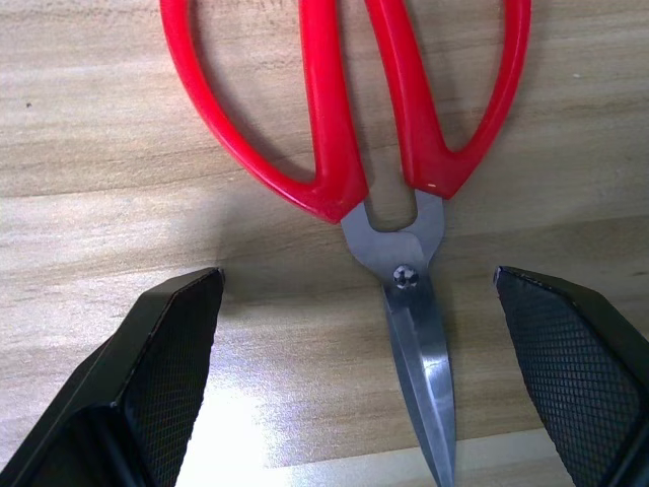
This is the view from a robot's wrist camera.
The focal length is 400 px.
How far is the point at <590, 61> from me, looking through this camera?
It's 11cm away.
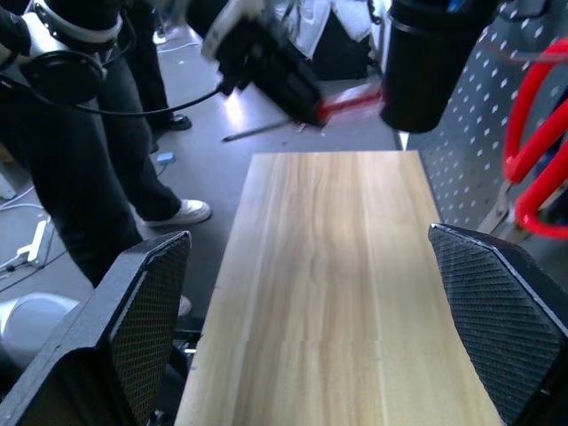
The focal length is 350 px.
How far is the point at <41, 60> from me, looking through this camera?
It's 32cm away.
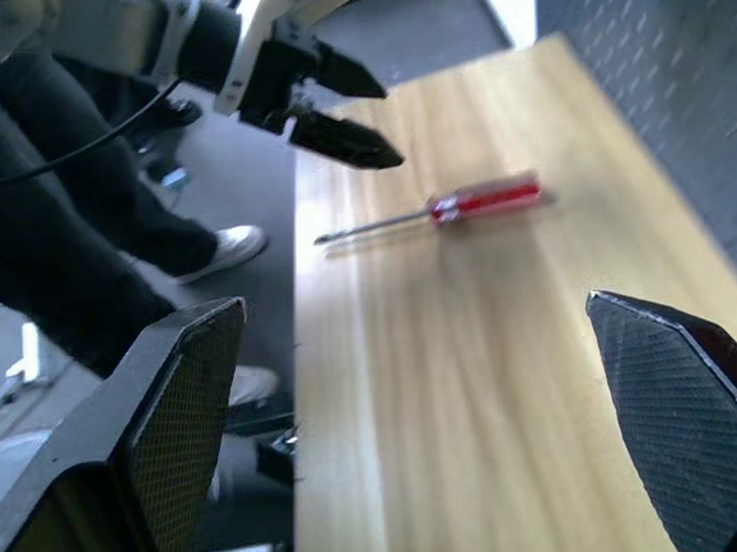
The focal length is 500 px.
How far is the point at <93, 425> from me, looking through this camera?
It's 6cm away.
